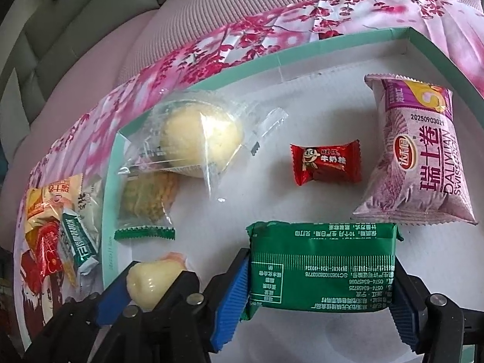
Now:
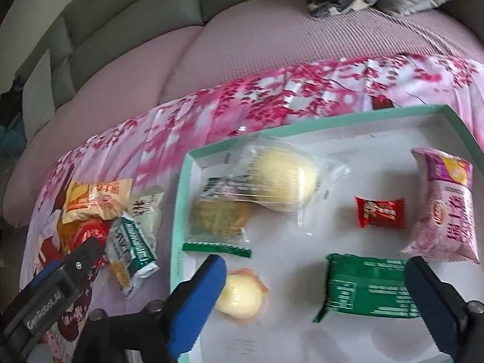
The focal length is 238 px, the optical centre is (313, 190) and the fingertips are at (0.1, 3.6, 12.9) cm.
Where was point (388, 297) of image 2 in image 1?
[335, 283]
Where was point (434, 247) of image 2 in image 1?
[403, 203]
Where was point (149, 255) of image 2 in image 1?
[90, 249]
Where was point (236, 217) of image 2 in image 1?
[156, 193]
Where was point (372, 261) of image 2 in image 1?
[306, 229]
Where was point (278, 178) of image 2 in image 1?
[184, 135]
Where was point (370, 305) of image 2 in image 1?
[309, 296]
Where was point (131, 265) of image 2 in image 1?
[74, 263]
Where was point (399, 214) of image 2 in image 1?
[352, 162]
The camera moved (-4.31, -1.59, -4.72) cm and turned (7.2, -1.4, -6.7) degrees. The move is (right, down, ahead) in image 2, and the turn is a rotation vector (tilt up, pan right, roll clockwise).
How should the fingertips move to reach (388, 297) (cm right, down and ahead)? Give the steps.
Match in image 1: (335, 283)
Lens distortion: too large to triangulate
Estimated depth: about 14.0 cm
Right of the camera: about 5.0 cm
Down from the camera: about 7.1 cm
Offset = (right, down, depth) - fingertips = (5.0, 7.1, 14.0) - (0.1, 3.6, 12.9) = (4.9, 3.5, 1.1) cm
Would closing now pinch that exact spot? no
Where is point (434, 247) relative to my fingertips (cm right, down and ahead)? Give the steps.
Match in image 1: (403, 203)
Lens distortion: too large to triangulate
Estimated depth: about 15.0 cm
Right of the camera: about 8.6 cm
Down from the camera: about 4.0 cm
Offset = (right, down, depth) - fingertips = (8.6, 4.0, 15.0) - (0.1, 3.6, 12.9) = (8.5, 0.4, 2.1) cm
Would closing now pinch that exact spot? no
